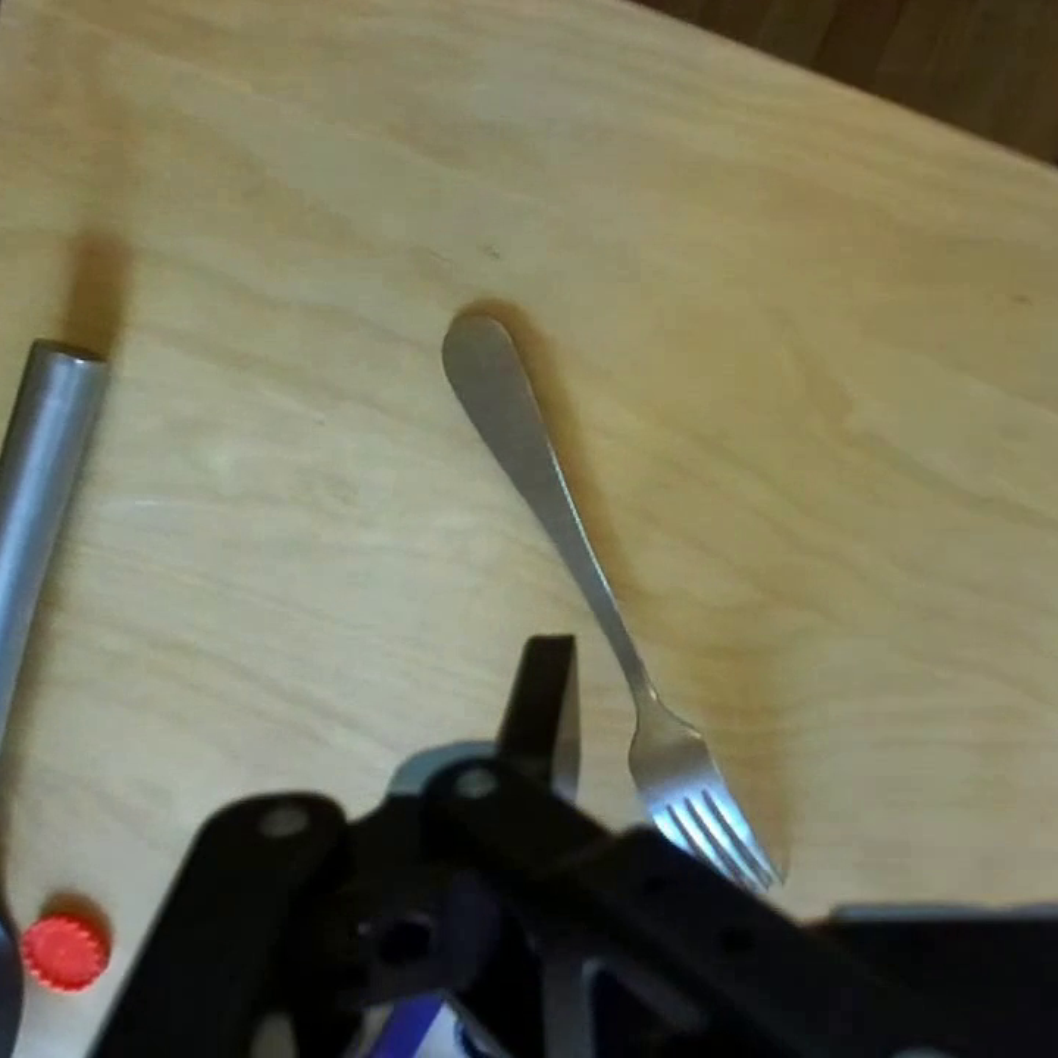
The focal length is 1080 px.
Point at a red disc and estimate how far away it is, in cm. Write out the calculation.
Location: (66, 951)
Endpoints: (35, 923), (94, 982)
Span in the image = sqrt((94 - 35)^2 + (982 - 923)^2) = 83 px
Real span: about 3.2 cm
Distance = focal length * real span / span in the image = 1080 * 3.2 / 83 = 41.6 cm
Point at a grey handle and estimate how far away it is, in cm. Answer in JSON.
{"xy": [18, 566], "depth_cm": 36.0}
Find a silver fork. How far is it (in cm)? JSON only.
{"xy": [556, 507], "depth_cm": 34.2}
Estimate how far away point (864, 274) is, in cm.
31.5
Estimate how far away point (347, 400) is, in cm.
34.9
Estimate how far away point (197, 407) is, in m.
0.36
